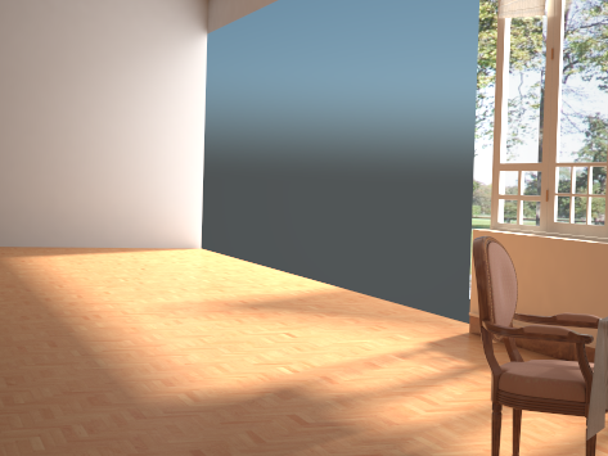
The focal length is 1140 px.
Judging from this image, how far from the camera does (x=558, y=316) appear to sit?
4547mm

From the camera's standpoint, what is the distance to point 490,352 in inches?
169

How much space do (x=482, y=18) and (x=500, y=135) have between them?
6.58 m

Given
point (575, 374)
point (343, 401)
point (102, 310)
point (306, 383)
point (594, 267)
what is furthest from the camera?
point (102, 310)

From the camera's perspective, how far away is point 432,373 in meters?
6.81

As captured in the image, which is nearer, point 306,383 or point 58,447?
point 58,447

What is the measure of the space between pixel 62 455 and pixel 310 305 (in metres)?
5.92

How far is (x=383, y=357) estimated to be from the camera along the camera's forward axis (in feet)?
24.2

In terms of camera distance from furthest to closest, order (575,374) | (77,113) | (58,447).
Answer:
(77,113) → (58,447) → (575,374)

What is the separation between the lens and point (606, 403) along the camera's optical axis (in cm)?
385

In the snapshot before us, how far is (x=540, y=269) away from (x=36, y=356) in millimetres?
3342

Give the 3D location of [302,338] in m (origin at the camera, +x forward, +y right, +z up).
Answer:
(8.20, -0.01, -0.79)

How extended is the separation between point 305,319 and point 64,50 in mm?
9785

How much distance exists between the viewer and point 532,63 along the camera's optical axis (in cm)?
819

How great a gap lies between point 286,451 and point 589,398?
1353mm

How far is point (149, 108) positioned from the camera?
1820 centimetres

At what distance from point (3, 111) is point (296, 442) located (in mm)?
13648

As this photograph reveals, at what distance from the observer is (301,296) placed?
444 inches

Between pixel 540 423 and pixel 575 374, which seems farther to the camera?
pixel 540 423

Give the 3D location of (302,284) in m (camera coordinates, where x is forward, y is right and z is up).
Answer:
(12.55, -0.01, -0.62)

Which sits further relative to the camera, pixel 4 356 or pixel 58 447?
pixel 4 356

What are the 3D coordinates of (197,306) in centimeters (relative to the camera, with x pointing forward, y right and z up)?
(1012, -93, -69)

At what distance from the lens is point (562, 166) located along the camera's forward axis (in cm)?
775
